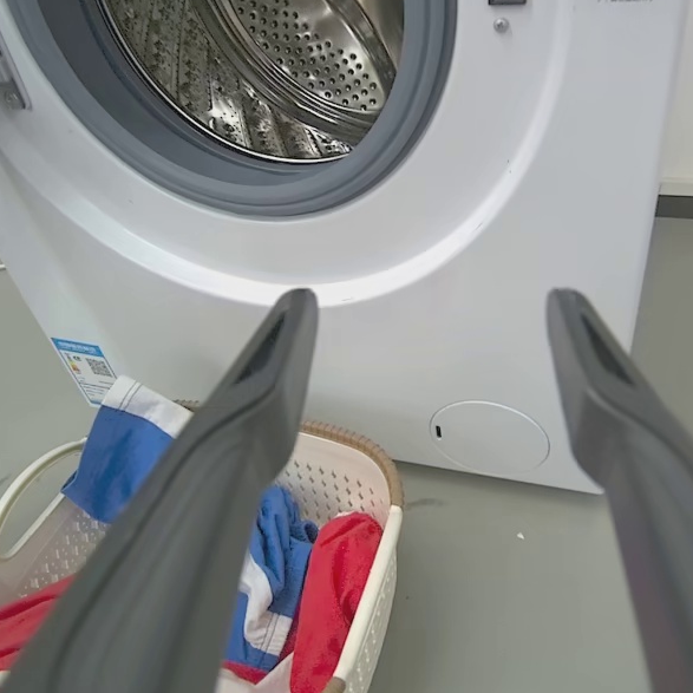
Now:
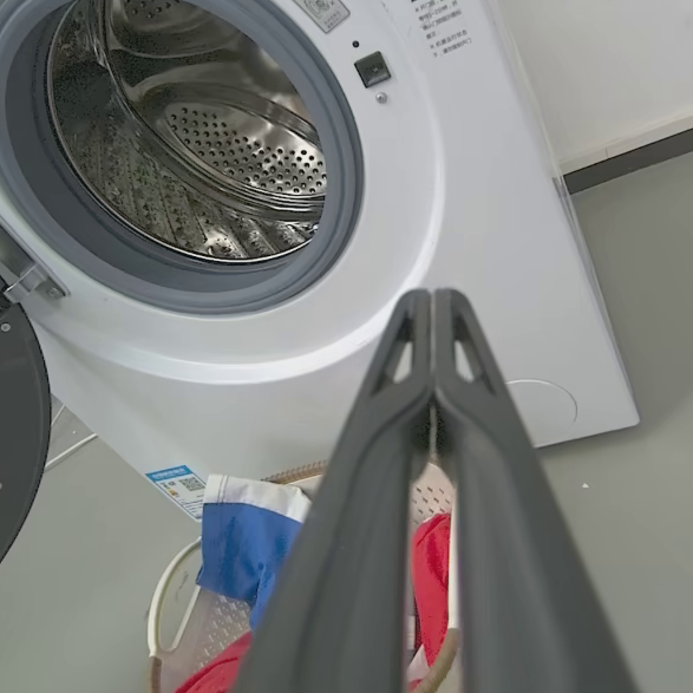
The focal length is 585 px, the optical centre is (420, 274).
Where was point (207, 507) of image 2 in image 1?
[104, 409]
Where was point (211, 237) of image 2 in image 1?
[217, 109]
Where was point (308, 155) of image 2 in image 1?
[356, 61]
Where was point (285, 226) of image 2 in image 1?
[301, 128]
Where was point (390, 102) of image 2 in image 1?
[509, 34]
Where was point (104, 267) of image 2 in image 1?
[82, 93]
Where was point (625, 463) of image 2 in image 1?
[572, 527]
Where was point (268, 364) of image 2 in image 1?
[233, 277]
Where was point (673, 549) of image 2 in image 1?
[594, 644]
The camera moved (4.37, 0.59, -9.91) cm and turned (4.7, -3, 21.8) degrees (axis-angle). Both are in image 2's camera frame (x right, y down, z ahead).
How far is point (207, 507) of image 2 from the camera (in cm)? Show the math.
In image 1: (104, 409)
Lens distortion: small
With the camera's turn undone = (104, 409) rotated by (-4.7, 3, -21.8) degrees = (214, 560)
Parallax in y = 560 - 507 = 53 px
Pixels from centre = 560 - 274 = 286 px
Depth = (focal length * move down - pixels from centre * move ahead) / parallax = (585 * 0.59 - 286 * (-9.91)) / 53 = (345.15 - (-2834.26)) / 53 = 3179.41 / 53 = 60.0 cm
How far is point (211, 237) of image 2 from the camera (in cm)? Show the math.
In image 1: (217, 109)
Lens distortion: small
With the camera's turn undone = (217, 109) rotated by (-4.7, 3, -21.8) degrees = (217, 239)
Parallax in x = 217 - 211 = 6 px, too small to triangulate
Depth by eye ~ 84.2 cm
